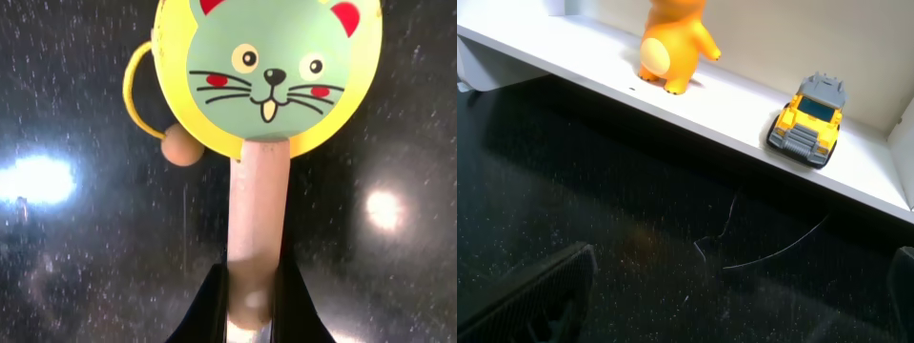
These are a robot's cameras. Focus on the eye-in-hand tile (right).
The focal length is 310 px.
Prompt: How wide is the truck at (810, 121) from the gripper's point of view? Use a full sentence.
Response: The real-world width of the truck at (810, 121) is close to 2.2 in.

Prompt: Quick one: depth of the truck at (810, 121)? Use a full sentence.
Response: In camera coordinates, the truck at (810, 121) has a depth of 11.0 in.

